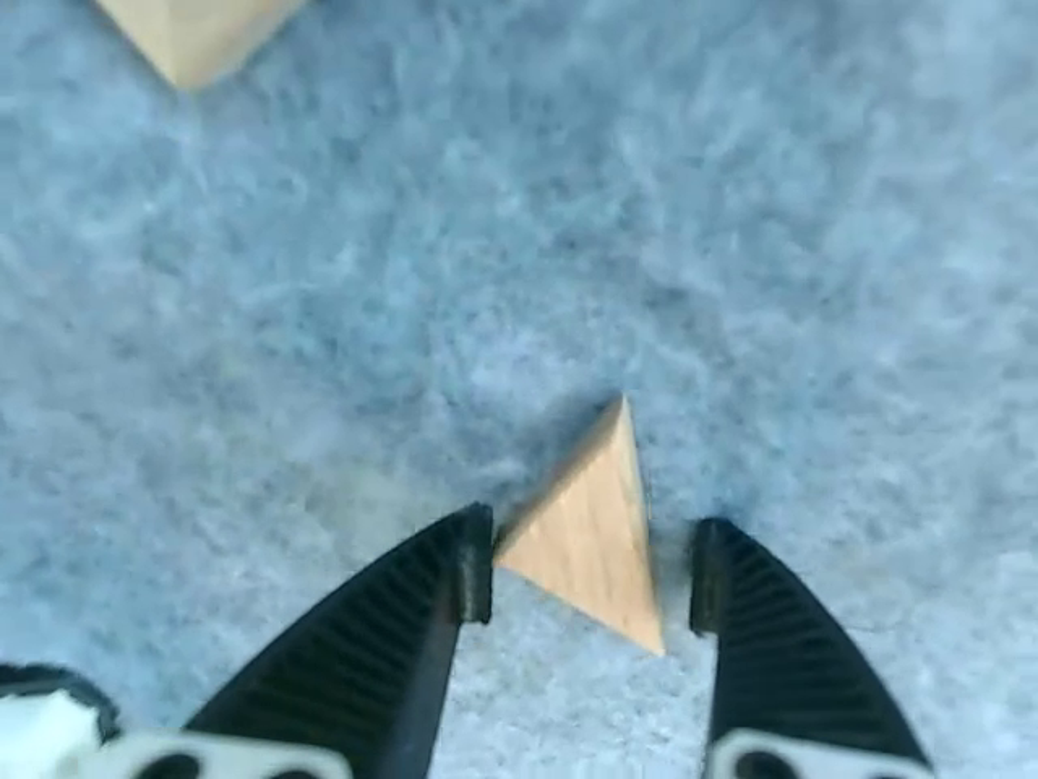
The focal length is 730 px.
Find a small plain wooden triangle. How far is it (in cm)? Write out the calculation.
Location: (592, 526)
Endpoints: (495, 546), (646, 525)
Size in pixels = √((646 - 495)² + (546 - 525)²) = 152 px
True size ≈ 2.4 cm
Distance from the camera = focal length · true size / size in pixels = 730 · 2.4 / 152 = 11.5 cm
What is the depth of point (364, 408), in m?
0.106
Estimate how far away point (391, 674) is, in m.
0.088
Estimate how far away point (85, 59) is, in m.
0.086
